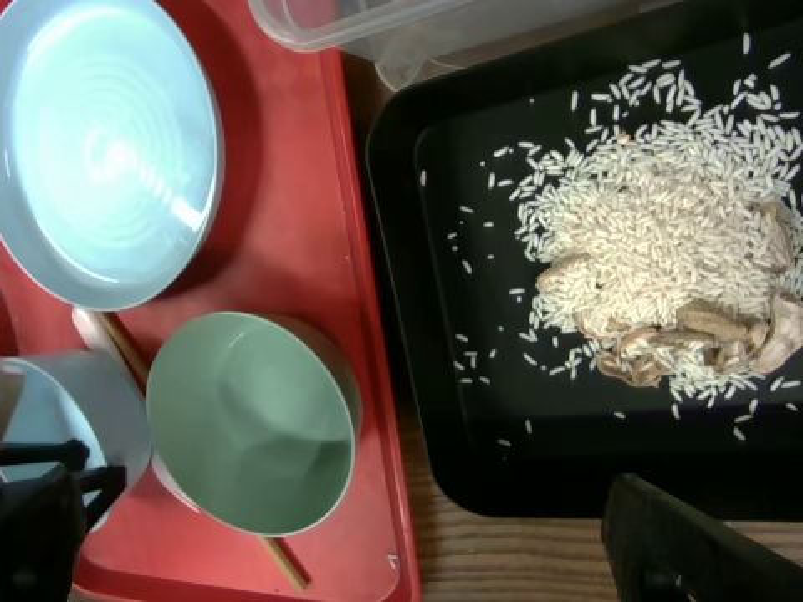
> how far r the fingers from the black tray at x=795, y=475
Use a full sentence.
The black tray at x=795, y=475 lies roughly 221 millimeters from the fingertips.
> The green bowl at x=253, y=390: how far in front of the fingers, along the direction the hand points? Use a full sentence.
In the pointing direction, the distance still to close between the jaws and the green bowl is 194 millimeters.
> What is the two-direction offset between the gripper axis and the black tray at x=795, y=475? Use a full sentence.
Aligning the claw with the black tray at x=795, y=475 in the gripper frame takes 181 millimeters right and 82 millimeters down.
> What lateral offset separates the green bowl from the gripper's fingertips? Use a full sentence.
The off-center distance of the green bowl from the gripper centerline is 53 millimeters left.
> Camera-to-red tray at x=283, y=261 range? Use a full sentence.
The image puts the red tray at x=283, y=261 at a depth of 296 millimeters.
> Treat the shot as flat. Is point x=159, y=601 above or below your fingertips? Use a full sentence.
In the shot, point x=159, y=601 is below the fingertips.
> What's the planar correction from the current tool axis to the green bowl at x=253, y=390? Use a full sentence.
To center the green bowl at x=253, y=390 on the tool axis, the gripper moves 53 millimeters left and 108 millimeters down.
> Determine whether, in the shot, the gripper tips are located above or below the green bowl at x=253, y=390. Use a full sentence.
The gripper tips appear below the green bowl at x=253, y=390 in the shot.
